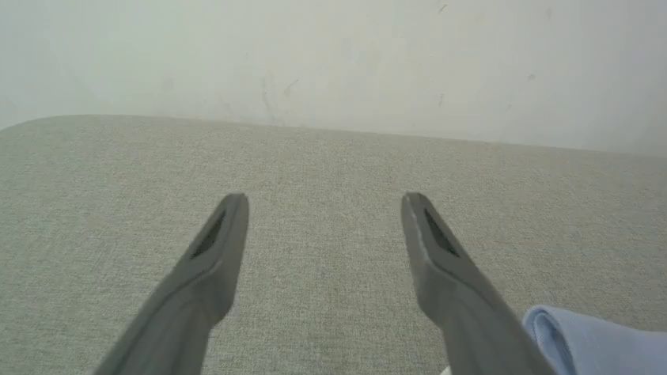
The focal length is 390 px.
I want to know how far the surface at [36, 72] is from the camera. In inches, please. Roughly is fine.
Looks like 23 inches.
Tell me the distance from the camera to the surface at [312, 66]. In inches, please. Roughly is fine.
Its depth is about 22 inches.
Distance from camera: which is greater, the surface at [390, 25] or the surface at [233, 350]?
The surface at [390, 25] is more distant.
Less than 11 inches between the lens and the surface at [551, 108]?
No.
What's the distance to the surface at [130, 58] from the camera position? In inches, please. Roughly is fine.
It's about 22 inches away.
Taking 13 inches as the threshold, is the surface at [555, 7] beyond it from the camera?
Yes.
